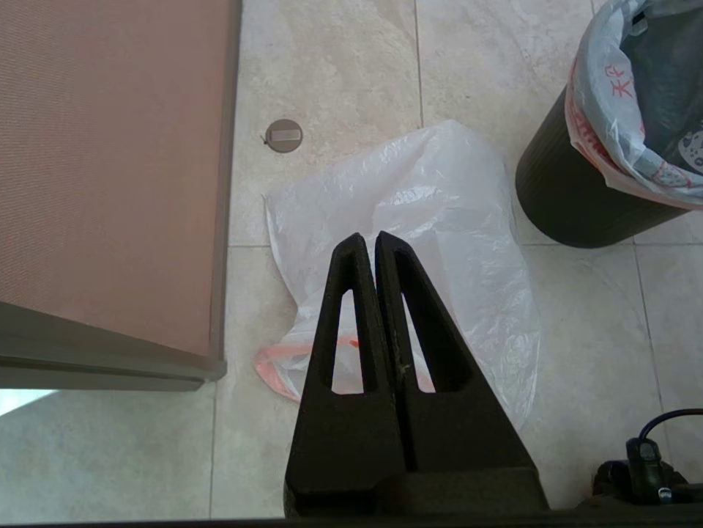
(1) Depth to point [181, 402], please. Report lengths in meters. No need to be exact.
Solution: 0.64 m or so.
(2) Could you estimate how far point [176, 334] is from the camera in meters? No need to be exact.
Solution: The depth is 0.49 m.
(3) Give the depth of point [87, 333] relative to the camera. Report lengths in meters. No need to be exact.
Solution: Depth: 0.28 m.
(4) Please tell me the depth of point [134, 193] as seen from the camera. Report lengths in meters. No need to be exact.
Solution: That's 0.39 m.
